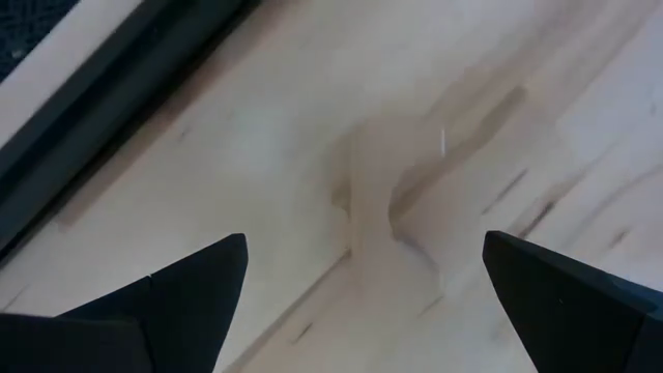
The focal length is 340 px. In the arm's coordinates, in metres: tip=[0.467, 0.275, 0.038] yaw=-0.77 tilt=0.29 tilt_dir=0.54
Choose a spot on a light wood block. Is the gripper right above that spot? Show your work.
Light wood block: pixel (370, 211)
Spot straight below the gripper: (353, 229)
Offset right in the picture ~ 0.008 m
Offset up in the picture ~ 0.008 m
Picture right, in the arm's axes = (cos(yaw), sin(yaw)) = (cos(-0.77), sin(-0.77)) = (0.718, -0.696)
Picture up, in the arm's axes = (-sin(yaw), cos(yaw)) = (0.696, 0.718)
Move = offset right * picture right + offset up * picture up = 0.008 * (0.718, -0.696) + 0.008 * (0.696, 0.718) = (0.011, 0.000) m
Goal = tip + move = (0.467, 0.275) + (0.011, 0.000) = (0.478, 0.275) m
Distance to move = sqrt(0.011**2 + 0.000**2) = 0.011 m
Lined up (within 0.02 m)? 0.011 < 0.02, so yes
